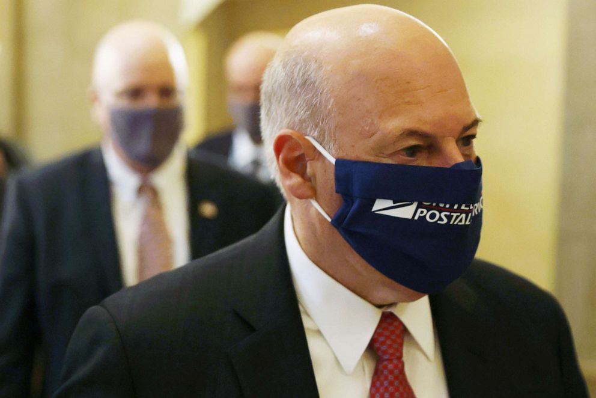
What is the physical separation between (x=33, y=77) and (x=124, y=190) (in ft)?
13.5

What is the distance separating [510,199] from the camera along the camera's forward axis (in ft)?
19.7

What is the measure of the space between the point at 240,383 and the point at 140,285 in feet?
1.24

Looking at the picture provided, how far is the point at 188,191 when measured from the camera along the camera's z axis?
3326 millimetres

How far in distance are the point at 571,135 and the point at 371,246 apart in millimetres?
4024

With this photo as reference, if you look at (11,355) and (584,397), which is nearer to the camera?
(584,397)

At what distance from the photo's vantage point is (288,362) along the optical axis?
179 centimetres

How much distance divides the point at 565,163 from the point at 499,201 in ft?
2.31

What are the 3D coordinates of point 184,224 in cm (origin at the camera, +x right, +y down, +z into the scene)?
(-46, 10, 329)

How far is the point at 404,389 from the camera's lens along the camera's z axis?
180cm

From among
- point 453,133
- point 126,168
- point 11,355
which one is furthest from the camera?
point 126,168

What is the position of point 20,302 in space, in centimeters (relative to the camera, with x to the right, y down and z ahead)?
(-99, 37, 289)

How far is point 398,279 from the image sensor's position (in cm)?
176

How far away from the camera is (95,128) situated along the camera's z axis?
22.9 ft

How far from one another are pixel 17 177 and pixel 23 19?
412 cm

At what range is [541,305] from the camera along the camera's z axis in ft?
6.79

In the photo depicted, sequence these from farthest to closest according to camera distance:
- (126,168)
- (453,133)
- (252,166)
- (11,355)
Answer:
1. (252,166)
2. (126,168)
3. (11,355)
4. (453,133)

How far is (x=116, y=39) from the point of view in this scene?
351 cm

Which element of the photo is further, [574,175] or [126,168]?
[574,175]

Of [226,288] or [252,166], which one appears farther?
[252,166]

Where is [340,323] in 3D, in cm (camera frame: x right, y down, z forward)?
(10, 28, 185)

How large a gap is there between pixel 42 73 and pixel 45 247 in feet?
14.0

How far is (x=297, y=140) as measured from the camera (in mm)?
1872
